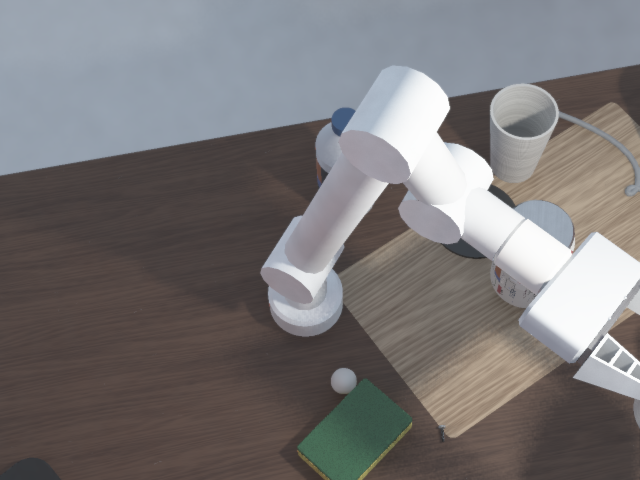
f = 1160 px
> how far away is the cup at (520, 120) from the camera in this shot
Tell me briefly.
Roughly 1.34 m.
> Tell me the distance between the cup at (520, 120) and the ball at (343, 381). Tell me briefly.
Just about 0.38 m.
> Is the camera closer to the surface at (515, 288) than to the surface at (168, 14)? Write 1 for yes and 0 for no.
1
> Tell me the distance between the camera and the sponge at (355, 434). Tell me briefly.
Close to 1.20 m.
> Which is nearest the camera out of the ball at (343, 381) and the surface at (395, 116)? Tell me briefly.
The surface at (395, 116) is the nearer one.
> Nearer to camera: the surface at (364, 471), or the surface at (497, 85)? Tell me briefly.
The surface at (364, 471) is nearer the lens.
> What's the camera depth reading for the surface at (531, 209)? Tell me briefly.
The surface at (531, 209) sits about 1.21 m away.
